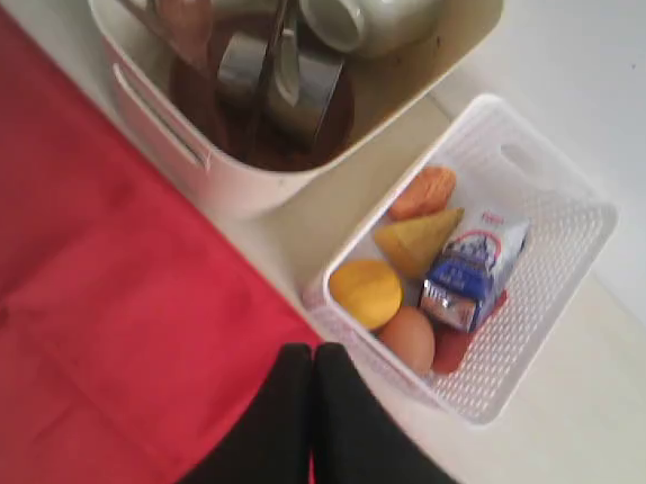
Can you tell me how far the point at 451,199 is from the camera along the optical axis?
1.580ft

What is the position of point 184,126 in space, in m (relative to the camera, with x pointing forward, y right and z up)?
(0.284, -0.072, 0.060)

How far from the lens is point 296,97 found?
1.307 feet

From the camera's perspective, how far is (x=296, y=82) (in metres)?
0.39

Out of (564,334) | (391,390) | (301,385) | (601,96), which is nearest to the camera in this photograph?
(301,385)

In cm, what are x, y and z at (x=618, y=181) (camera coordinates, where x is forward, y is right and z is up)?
(42.3, 22.1, 4.5)

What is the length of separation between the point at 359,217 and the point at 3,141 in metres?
0.27

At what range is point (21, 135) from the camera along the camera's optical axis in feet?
1.27

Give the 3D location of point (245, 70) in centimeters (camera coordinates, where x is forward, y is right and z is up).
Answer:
(39.6, -5.5, 12.3)

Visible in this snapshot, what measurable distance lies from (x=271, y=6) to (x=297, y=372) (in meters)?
0.43

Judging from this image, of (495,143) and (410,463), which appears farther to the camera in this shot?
(495,143)

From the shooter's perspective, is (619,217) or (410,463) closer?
(410,463)

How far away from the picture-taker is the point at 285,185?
0.31 m

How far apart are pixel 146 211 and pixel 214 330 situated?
10.0 centimetres

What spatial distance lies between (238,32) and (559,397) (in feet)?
1.31

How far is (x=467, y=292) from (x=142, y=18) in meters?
0.28

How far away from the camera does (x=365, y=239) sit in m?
0.45

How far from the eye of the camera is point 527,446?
1.508ft

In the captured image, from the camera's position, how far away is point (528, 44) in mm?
395

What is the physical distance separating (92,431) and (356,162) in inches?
10.99

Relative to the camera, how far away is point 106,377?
1.225ft

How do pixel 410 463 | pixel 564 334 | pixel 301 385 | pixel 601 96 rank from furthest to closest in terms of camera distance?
pixel 564 334, pixel 601 96, pixel 301 385, pixel 410 463

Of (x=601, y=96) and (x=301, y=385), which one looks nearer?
(x=301, y=385)
